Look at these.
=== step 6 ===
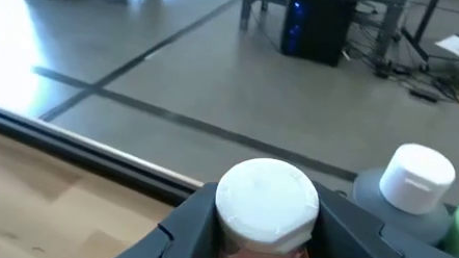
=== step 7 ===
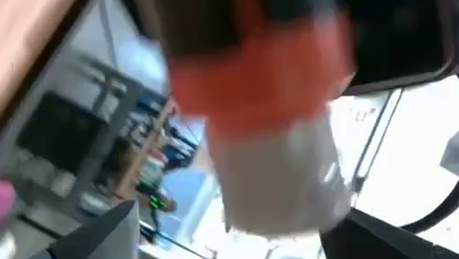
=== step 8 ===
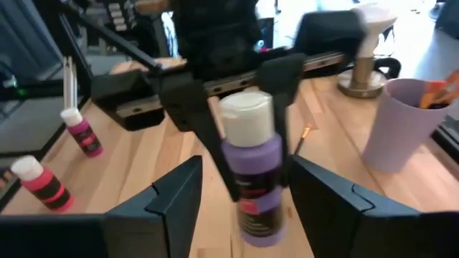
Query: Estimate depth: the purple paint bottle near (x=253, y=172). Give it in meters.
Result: 0.12
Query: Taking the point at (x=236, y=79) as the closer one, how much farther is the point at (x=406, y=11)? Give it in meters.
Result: 3.18
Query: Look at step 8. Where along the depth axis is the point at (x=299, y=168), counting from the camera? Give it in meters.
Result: 0.09
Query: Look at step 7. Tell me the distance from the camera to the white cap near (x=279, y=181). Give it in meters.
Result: 0.07
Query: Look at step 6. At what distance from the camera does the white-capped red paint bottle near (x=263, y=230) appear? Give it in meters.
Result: 0.08
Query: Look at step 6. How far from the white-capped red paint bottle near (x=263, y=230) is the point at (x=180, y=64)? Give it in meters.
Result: 2.35
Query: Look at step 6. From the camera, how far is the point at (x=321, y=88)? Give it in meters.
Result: 2.28
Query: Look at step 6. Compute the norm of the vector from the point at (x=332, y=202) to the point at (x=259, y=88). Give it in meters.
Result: 2.14
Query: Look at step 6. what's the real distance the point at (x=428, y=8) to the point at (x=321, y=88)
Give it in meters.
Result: 1.17
